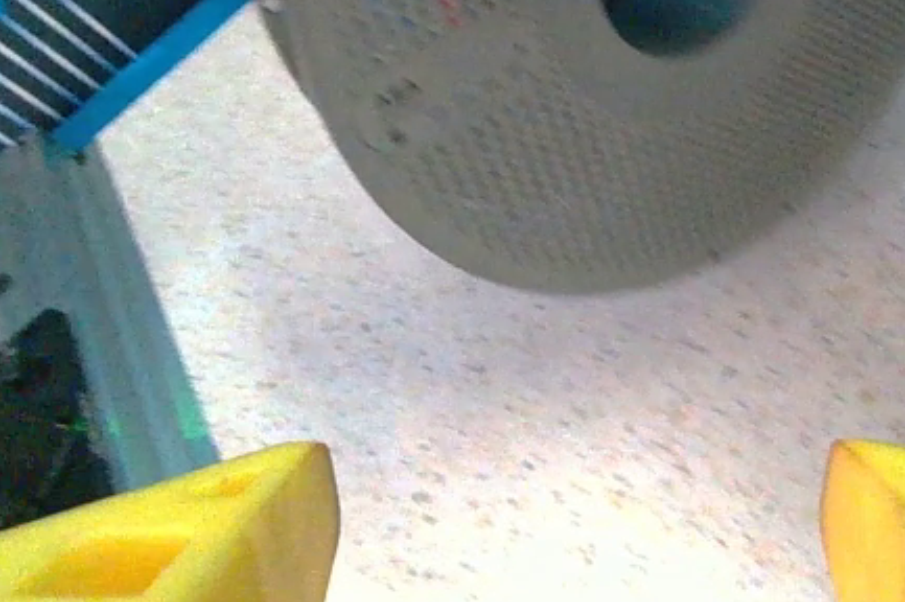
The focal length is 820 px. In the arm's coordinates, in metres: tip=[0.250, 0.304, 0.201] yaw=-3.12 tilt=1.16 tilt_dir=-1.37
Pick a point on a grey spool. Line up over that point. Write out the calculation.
Grey spool: at (573, 139)
Where the gripper would land: below the image
Offset right in the image ~ -0.025 m
Offset up in the image ~ 0.108 m
Image right, in the arm's axes = (cos(yaw), sin(yaw)) = (cos(-3.12), sin(-3.12)) = (-1.000, -0.022)
Image up, in the arm's axes = (-sin(yaw), cos(yaw)) = (0.022, -1.000)
Move = offset right * image right + offset up * image up = -0.025 * (-1.000, -0.022) + 0.108 * (0.022, -1.000) = (0.027, -0.107) m
New position = tip + move = (0.250, 0.304) + (0.027, -0.107) = (0.277, 0.197) m
Distance to move = sqrt(0.027**2 + (-0.107)**2) = 0.110 m
Lined up to begin with (within 0.02 m)? 0.110 >= 0.02, so no
